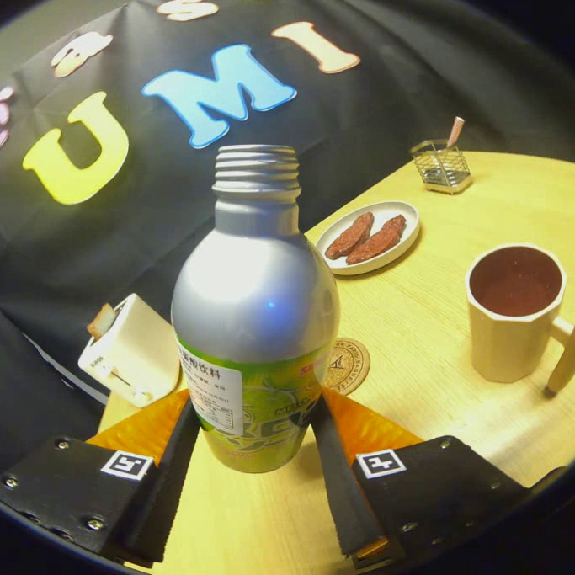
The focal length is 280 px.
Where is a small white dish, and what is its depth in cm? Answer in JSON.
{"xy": [385, 210], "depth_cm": 48.3}
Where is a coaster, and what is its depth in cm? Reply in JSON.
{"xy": [348, 361], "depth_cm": 28.4}
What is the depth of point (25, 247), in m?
0.56
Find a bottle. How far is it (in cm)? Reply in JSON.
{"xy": [254, 304], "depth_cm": 7.7}
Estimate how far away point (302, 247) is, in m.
0.09
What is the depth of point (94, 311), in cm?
66.8
